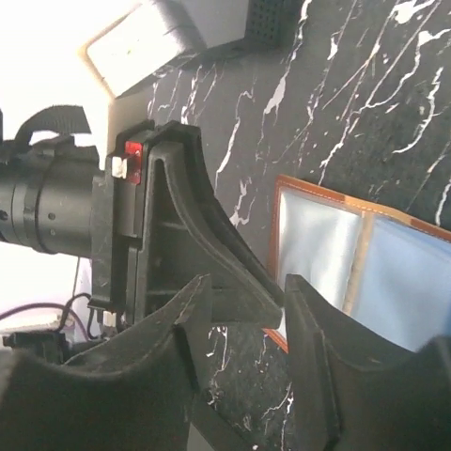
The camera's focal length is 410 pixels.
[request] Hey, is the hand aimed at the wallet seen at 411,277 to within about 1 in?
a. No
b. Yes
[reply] a
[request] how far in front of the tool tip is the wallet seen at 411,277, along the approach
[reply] 0.3 in.
